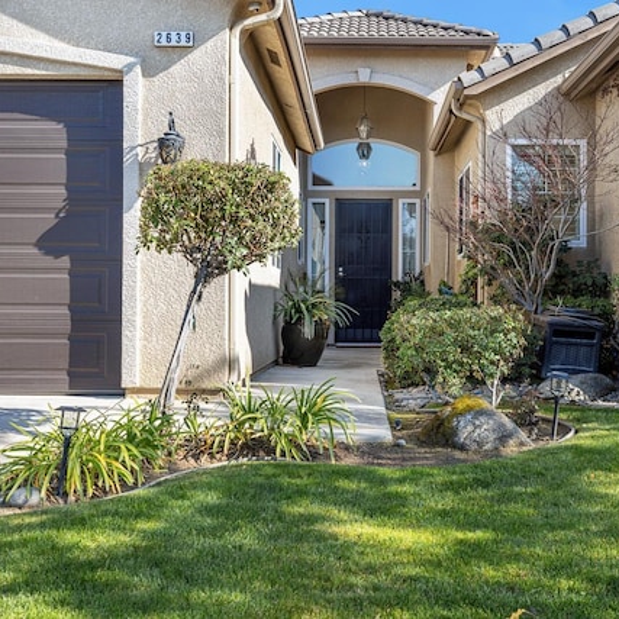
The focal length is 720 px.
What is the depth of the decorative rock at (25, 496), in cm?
353.3
